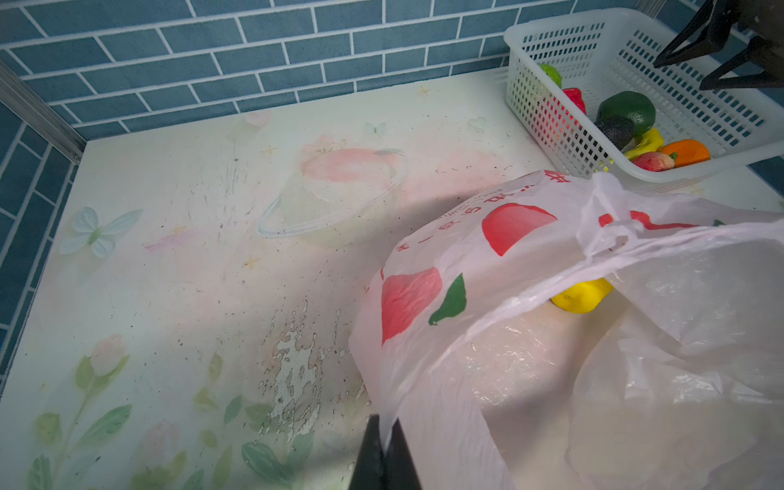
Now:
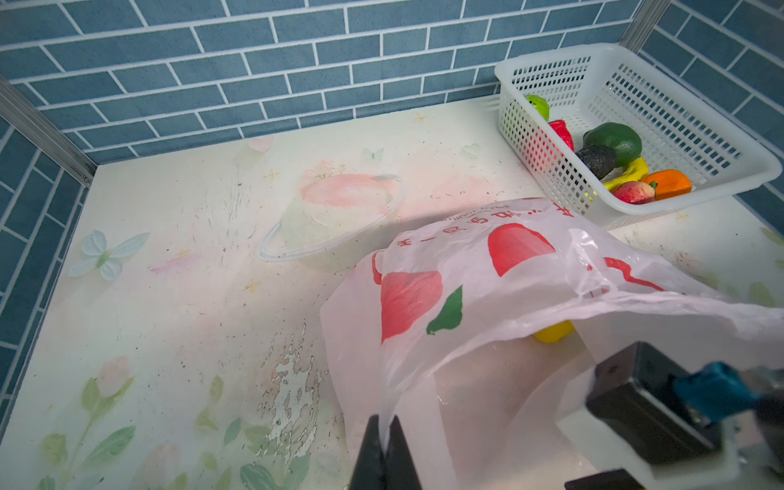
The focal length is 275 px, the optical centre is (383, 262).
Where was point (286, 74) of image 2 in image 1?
[283, 42]
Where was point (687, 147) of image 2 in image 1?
[706, 116]
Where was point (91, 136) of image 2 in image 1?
[79, 109]
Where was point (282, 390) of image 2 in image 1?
[284, 367]
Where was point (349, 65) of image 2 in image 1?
[350, 33]
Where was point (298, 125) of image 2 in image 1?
[296, 99]
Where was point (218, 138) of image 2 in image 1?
[213, 113]
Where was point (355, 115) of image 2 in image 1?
[356, 89]
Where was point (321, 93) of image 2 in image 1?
[320, 64]
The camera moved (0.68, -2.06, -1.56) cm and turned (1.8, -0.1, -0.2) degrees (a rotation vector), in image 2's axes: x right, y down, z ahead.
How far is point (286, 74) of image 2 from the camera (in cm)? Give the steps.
Match in image 1: (283, 42)
Lens distortion: small, but non-square pixels can throw off triangulation
Depth by eye ~ 52.7 cm
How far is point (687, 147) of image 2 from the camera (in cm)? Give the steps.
Match in image 1: (706, 116)
Lens distortion: small, but non-square pixels can throw off triangulation
Depth by eye ~ 43.3 cm
